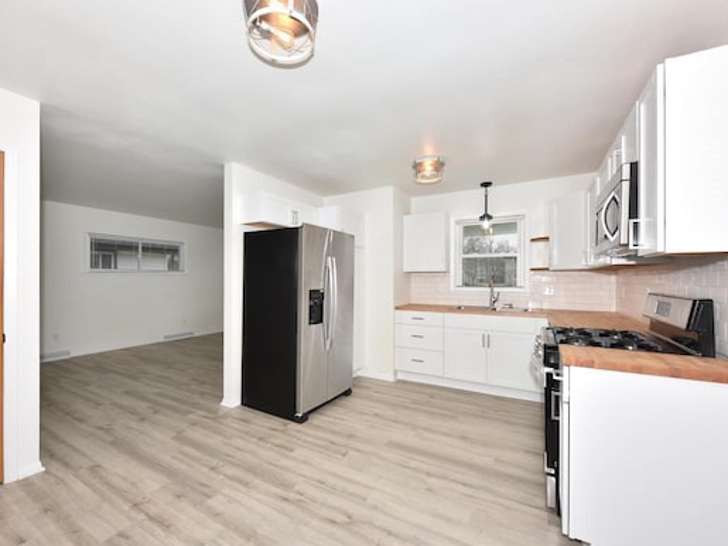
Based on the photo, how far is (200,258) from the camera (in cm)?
714

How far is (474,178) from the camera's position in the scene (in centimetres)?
400

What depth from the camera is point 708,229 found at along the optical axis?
1.36 meters

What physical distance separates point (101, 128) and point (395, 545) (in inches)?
136

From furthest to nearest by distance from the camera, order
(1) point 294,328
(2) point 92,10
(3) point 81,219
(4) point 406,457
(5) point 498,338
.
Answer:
(3) point 81,219, (5) point 498,338, (1) point 294,328, (4) point 406,457, (2) point 92,10

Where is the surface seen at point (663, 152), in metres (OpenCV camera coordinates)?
(1.17, -0.48, 1.40)

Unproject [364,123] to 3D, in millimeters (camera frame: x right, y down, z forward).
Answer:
(-20, -1139, 2508)

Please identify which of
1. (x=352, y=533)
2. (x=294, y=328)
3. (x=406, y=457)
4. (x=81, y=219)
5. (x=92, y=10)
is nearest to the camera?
(x=92, y=10)

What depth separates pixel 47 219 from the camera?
15.4 ft

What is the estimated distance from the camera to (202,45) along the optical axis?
158 centimetres

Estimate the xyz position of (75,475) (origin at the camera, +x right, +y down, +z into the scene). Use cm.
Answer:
(-192, 134, 202)

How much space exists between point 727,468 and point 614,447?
343mm

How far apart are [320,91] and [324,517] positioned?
2493mm

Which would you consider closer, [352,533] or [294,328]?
[352,533]

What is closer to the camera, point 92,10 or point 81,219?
point 92,10

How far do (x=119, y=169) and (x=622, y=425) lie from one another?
4662mm

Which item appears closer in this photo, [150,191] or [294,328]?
[294,328]

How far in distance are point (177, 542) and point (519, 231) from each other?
4405 mm

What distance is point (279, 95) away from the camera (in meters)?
2.06

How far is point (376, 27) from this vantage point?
1.51m

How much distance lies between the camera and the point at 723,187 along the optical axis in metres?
1.35

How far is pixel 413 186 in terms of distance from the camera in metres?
4.32

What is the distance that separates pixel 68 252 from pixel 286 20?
5877mm
